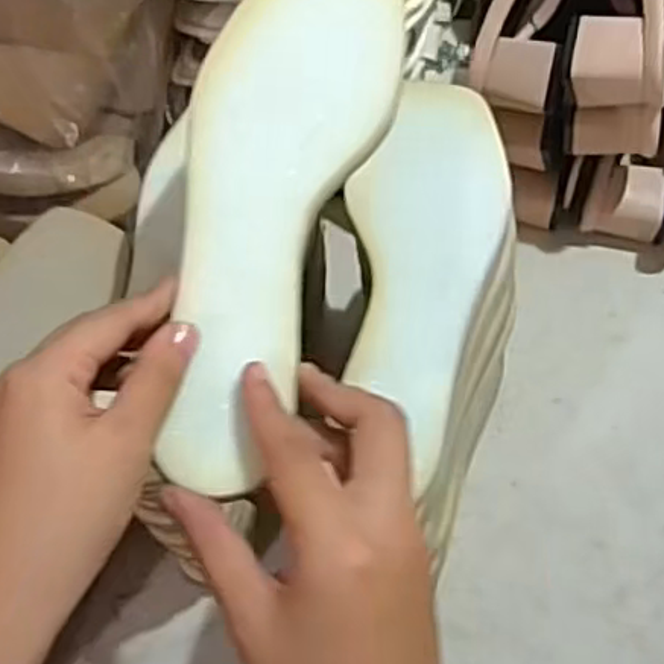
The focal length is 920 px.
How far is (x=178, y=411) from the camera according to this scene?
1.091 feet

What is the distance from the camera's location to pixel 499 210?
45.4cm

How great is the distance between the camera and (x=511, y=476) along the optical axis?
2.066 ft

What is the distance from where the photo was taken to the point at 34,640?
284 millimetres

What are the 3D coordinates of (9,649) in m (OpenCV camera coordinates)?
(-0.094, 0.092, 0.280)

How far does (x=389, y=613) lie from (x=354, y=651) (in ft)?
0.050

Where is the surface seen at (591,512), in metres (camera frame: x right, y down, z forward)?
(0.172, 0.118, 0.614)

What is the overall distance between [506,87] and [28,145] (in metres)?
0.342

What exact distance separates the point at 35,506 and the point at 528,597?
39.0 centimetres

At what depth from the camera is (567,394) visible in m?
0.658

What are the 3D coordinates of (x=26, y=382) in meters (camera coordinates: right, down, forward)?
(-0.097, 0.015, 0.298)

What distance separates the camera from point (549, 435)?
25.33 inches

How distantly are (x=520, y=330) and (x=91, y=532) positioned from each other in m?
0.449

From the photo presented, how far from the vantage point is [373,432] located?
31.4cm

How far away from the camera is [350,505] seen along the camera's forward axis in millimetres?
299

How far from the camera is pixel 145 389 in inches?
12.54
